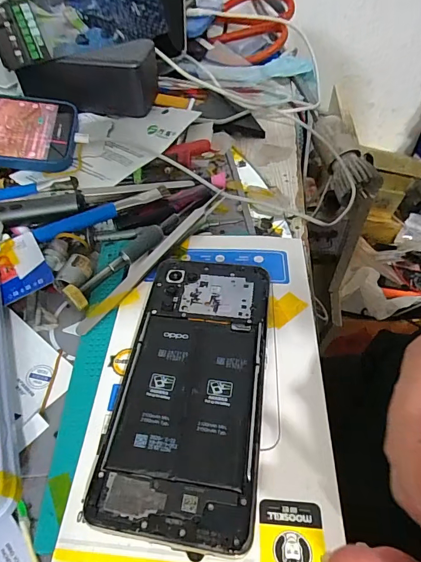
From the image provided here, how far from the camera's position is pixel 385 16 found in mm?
872

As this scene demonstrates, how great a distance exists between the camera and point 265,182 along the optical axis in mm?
345

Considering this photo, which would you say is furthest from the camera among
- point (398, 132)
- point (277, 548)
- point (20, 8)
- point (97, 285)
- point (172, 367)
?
point (398, 132)

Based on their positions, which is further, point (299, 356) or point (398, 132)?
point (398, 132)

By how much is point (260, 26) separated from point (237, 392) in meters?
0.455

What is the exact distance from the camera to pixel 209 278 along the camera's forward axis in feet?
0.786

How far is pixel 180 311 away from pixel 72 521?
119mm

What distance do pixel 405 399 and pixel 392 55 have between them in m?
0.995

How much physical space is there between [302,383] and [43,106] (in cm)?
33.0

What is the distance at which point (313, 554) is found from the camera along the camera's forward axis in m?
0.145

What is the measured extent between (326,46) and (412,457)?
3.242 feet

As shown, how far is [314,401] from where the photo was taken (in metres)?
0.190

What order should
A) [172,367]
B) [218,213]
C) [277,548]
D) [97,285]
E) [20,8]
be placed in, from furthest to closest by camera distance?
1. [20,8]
2. [218,213]
3. [97,285]
4. [172,367]
5. [277,548]

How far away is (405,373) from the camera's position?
5.98 inches

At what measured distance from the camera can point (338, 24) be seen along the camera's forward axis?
2.936 ft

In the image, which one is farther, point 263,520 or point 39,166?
point 39,166

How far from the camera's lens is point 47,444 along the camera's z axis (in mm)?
184

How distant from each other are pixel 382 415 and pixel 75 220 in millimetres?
379

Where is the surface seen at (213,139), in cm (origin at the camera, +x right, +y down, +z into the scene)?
(0.1, -13.4, 37.8)

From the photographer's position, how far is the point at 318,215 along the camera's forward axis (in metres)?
0.540

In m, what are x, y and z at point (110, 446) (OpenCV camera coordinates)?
(-0.047, 0.078, 0.169)

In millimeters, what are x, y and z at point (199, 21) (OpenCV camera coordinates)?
(-15, -302, 471)

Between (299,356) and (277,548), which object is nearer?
(277,548)
